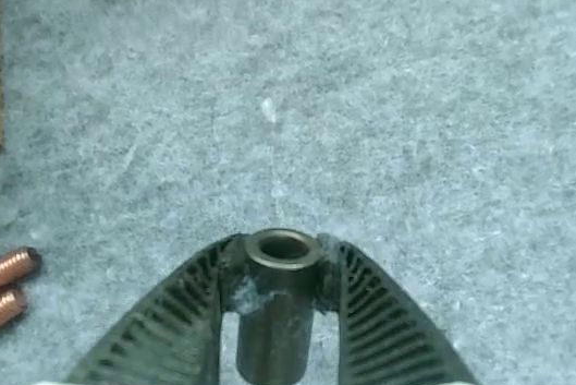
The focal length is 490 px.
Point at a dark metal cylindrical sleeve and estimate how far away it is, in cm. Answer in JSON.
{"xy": [297, 253], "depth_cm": 12.0}
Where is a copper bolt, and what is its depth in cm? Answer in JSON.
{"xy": [9, 304], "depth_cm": 17.2}
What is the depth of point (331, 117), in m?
0.18
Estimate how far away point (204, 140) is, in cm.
18.2
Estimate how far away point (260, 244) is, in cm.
11.6
